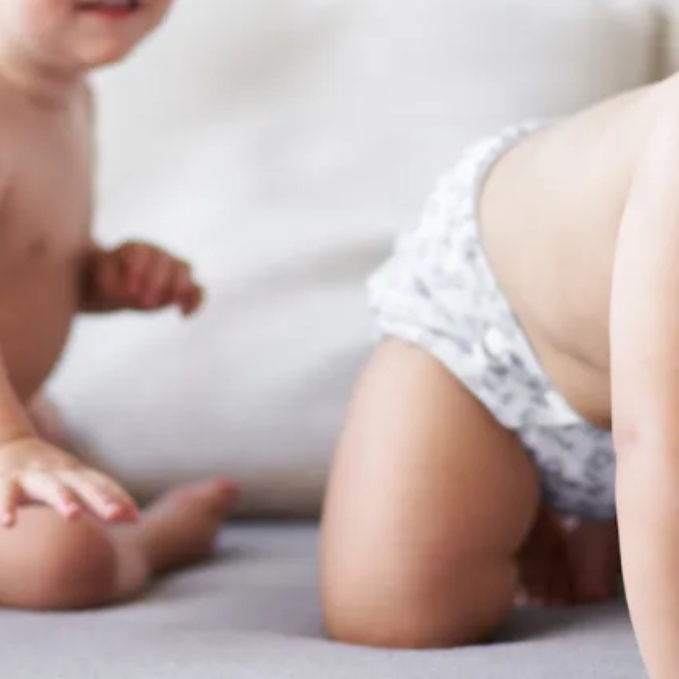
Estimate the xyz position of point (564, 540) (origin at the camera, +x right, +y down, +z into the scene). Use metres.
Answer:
(0.16, 0.14, 1.48)

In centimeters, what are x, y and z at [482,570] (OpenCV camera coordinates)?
(9, 14, 134)

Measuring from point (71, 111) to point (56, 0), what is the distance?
5.4 inches

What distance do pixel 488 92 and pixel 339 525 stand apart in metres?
0.52

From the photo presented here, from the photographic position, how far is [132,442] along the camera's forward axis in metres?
1.63

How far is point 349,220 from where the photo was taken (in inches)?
67.1

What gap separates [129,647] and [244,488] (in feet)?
1.33

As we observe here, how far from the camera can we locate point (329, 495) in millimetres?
1387

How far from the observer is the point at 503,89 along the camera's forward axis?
1751mm

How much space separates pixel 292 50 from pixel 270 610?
1.95 ft

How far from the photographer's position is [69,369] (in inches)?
65.9

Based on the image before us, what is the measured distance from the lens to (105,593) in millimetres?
1374

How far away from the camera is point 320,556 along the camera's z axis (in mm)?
1403

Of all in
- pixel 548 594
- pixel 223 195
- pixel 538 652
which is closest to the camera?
pixel 538 652

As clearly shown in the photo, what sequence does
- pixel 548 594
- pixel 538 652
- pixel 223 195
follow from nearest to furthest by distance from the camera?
pixel 538 652, pixel 548 594, pixel 223 195

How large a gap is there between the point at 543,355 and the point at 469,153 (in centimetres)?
17

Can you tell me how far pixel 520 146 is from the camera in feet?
4.54

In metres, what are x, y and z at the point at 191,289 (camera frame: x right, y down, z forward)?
(-0.11, -0.04, 1.59)

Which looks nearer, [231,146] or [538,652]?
[538,652]

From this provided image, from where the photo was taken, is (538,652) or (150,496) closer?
(538,652)

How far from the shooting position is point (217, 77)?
1.79m

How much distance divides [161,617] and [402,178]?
1.80ft
